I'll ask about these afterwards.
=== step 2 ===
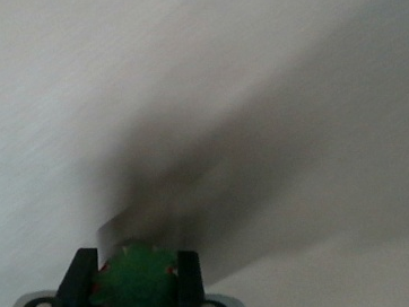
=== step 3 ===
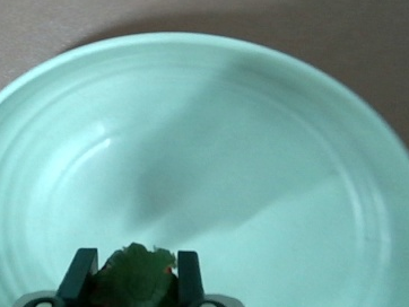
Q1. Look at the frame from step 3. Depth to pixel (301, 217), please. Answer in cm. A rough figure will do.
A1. 19 centimeters

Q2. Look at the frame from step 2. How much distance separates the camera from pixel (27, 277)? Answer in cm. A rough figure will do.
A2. 17 centimeters

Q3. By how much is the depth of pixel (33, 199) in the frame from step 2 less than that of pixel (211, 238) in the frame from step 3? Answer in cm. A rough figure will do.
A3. 4 centimeters

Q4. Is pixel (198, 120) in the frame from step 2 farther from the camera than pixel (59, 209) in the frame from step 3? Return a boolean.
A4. false

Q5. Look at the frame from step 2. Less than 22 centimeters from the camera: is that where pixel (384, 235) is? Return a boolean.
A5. true

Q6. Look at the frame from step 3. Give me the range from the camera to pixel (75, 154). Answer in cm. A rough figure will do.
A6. 18 centimeters

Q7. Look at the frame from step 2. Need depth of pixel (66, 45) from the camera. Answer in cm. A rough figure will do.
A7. 14 centimeters

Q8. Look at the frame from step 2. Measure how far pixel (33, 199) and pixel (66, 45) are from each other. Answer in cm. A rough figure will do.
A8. 6 centimeters

